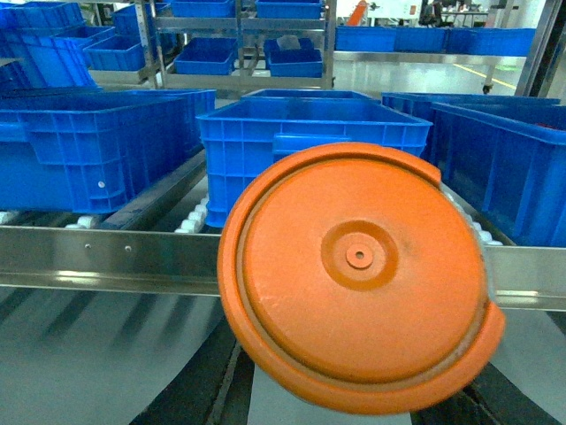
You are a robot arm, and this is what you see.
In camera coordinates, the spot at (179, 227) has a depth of 55.7 cm.
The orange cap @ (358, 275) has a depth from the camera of 6.5 cm.
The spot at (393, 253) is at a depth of 6.6 cm.
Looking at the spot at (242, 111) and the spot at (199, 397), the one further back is the spot at (242, 111).
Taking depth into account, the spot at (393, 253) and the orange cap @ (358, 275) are 0.8 cm apart.
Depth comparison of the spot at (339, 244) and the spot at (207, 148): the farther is the spot at (207, 148).
